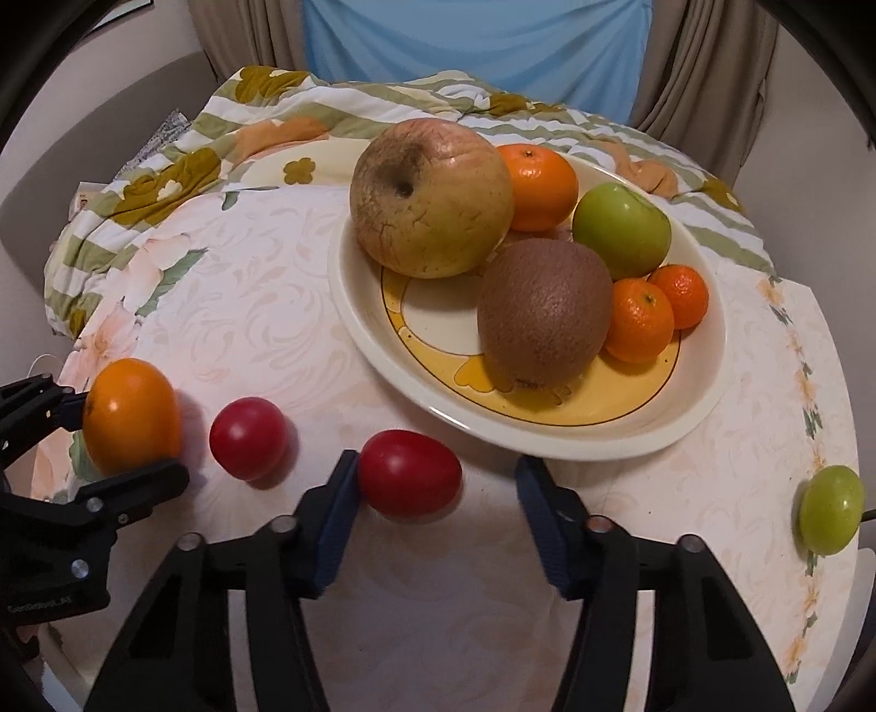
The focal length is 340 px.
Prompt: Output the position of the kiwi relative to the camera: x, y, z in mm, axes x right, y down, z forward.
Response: (35, -27, 105)

